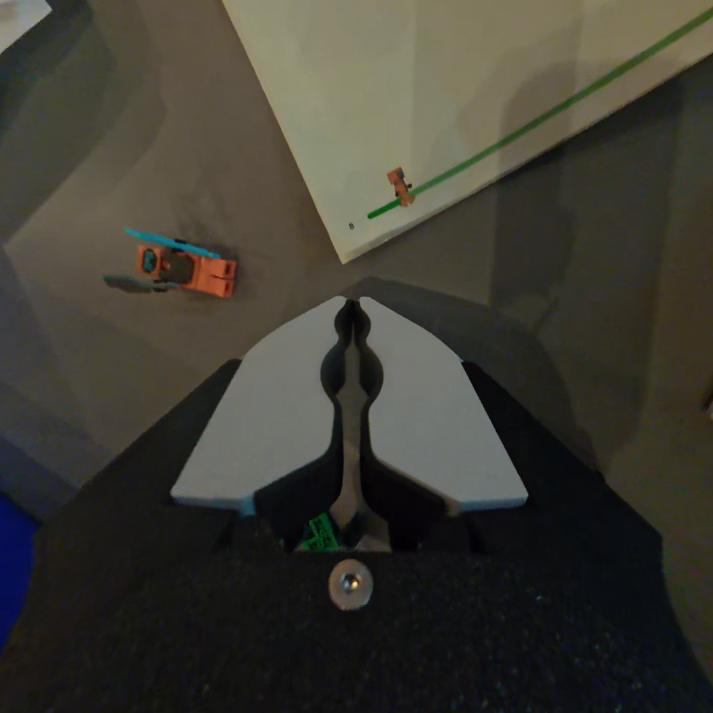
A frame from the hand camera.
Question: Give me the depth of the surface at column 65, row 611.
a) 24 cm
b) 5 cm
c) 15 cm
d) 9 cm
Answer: b

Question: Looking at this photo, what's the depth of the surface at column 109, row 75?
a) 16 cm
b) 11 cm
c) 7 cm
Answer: a

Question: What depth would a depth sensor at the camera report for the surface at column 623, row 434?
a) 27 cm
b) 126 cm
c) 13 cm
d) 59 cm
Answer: c

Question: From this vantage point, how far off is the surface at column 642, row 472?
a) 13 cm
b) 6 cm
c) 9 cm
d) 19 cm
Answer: a

